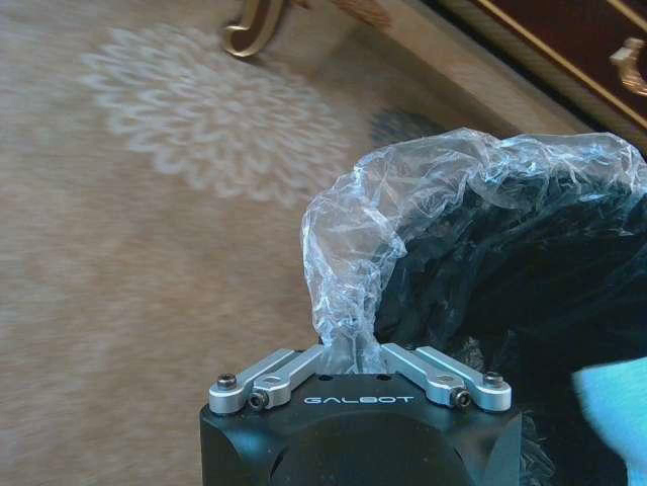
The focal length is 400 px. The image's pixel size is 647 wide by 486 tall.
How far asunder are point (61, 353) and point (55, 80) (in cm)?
40.2

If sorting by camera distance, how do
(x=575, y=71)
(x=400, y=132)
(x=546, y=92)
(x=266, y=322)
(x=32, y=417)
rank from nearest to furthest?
(x=32, y=417), (x=266, y=322), (x=575, y=71), (x=400, y=132), (x=546, y=92)

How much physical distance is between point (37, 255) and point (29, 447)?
0.620 feet

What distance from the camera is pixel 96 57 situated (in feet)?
2.025

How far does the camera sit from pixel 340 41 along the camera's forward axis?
1.076 m

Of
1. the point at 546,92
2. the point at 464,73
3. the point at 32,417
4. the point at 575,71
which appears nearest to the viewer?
the point at 32,417

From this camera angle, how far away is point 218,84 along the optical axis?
0.720 metres

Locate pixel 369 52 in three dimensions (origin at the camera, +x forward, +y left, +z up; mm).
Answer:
(1124, -125, 556)

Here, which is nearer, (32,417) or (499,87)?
(32,417)

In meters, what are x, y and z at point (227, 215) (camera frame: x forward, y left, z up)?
(0.561, 0.137, 0.046)

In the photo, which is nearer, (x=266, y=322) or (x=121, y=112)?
(x=266, y=322)

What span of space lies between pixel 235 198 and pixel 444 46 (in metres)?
1.289

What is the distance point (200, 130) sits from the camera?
0.632 meters

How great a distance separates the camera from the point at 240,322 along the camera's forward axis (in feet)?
1.565

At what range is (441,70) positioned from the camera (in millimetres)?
1317

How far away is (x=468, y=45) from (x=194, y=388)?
1.768 m

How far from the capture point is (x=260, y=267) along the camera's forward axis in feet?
1.754

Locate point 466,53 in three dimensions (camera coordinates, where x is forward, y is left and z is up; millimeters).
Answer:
(1571, -562, 775)

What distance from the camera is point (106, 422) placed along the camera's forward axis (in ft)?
1.191

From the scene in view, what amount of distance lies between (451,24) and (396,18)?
0.450 metres

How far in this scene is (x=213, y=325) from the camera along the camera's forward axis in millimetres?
462

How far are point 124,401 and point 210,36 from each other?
28.02 inches

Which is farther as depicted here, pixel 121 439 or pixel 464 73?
pixel 464 73
